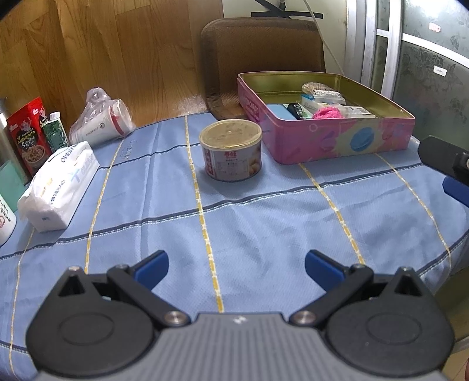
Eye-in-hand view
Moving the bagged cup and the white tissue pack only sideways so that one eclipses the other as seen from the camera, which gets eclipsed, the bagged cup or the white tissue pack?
the bagged cup
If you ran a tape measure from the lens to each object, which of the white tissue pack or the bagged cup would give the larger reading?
the bagged cup
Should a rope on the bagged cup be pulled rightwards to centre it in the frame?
yes
